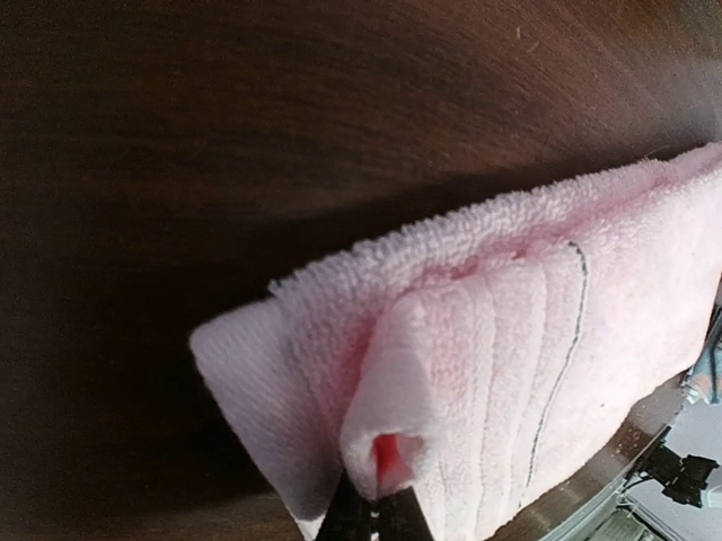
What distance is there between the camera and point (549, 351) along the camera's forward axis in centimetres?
9.2

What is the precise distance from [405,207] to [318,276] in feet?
0.075

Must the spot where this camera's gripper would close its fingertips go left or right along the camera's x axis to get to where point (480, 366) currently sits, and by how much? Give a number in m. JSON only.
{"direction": "right", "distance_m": 0.023}

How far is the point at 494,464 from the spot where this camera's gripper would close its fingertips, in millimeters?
42

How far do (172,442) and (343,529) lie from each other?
3.9cm

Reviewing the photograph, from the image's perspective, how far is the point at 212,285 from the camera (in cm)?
6.1

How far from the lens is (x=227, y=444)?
74 mm

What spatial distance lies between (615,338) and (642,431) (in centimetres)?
39.7

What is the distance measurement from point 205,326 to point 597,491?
1.708ft

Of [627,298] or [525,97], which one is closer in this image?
[525,97]

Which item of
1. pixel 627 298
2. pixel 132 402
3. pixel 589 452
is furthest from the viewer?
pixel 589 452

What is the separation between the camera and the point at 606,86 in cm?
9.1

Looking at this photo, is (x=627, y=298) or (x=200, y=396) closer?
(x=200, y=396)

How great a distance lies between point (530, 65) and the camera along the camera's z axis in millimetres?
75

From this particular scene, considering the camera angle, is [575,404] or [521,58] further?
[575,404]

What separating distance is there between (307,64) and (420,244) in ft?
0.123

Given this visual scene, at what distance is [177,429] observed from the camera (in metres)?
0.067

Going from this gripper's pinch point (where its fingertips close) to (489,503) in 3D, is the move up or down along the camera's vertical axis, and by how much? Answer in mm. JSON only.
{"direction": "down", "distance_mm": 31}

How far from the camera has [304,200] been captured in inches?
2.48

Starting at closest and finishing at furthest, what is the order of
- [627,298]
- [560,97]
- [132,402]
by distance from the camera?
[132,402]
[560,97]
[627,298]

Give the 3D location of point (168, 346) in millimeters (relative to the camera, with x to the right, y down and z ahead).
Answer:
(-36, 11, 60)

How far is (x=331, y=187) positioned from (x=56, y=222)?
4.6 centimetres

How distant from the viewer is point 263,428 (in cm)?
6.4

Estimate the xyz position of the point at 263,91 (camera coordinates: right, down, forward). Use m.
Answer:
(-0.017, -0.030, 0.052)

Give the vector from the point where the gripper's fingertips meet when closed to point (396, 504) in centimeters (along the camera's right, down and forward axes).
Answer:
(0.4, -0.7, -2.4)

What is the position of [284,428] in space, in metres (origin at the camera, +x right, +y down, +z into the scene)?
(-0.016, 0.027, 0.065)

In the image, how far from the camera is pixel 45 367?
4.9cm
